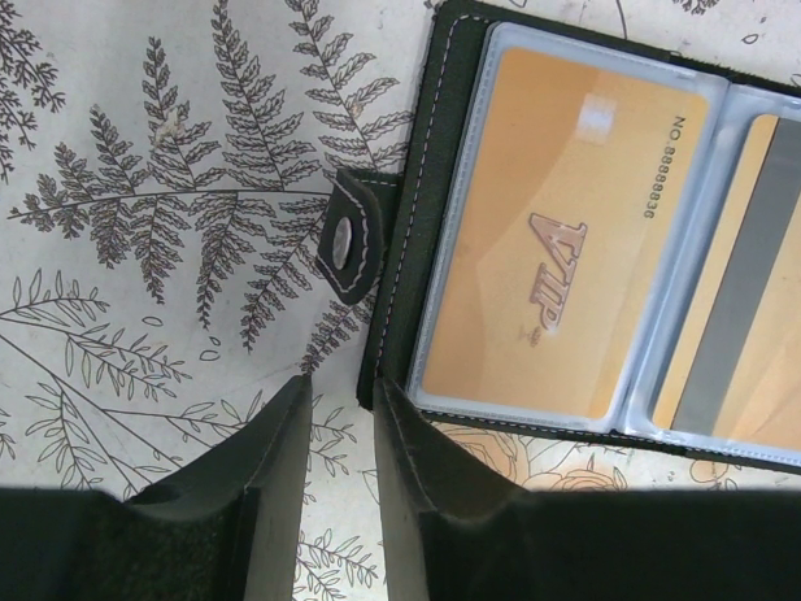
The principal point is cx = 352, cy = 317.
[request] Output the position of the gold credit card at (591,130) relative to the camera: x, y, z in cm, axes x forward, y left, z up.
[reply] [13.2, -5.7, 4.4]
